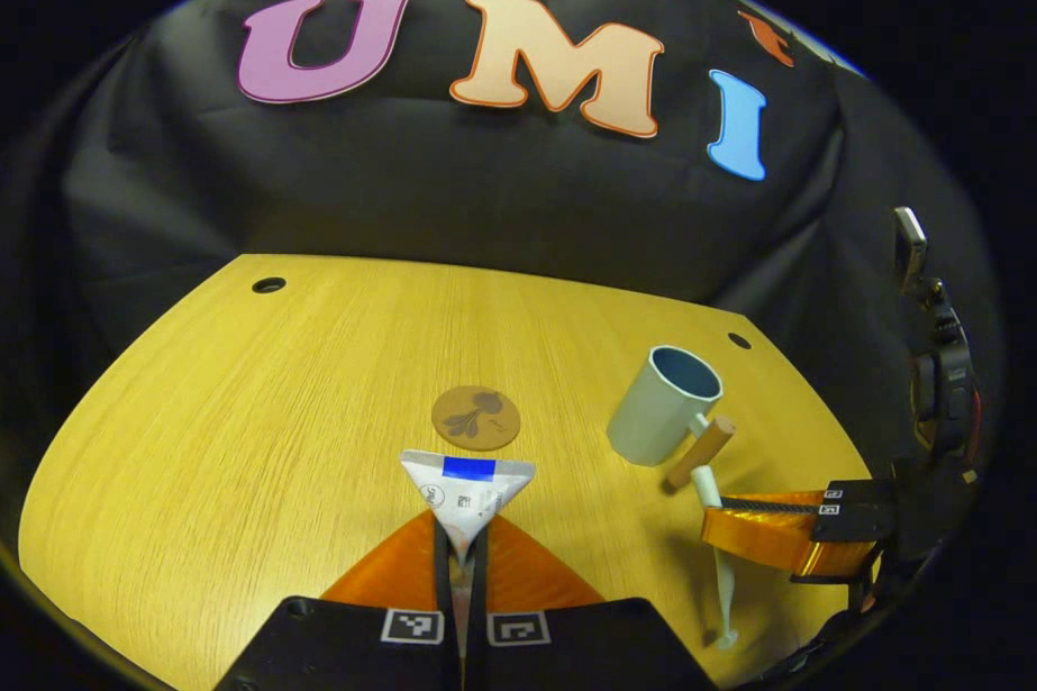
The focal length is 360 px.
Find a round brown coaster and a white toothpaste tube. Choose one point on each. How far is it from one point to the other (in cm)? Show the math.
Round brown coaster: pixel (476, 417), depth ≈ 33.2 cm
White toothpaste tube: pixel (467, 491), depth ≈ 12.6 cm
Offset in the image plane ≈ 0.9 cm
Depth offset = 33.2 - 12.6 = 20.6 cm
Total distance = √(offset in the image plane² + depth offset²) = √(0.9² + 20.6²) = 20.6 cm
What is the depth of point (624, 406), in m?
0.31
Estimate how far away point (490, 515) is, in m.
0.12
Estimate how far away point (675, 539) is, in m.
0.24
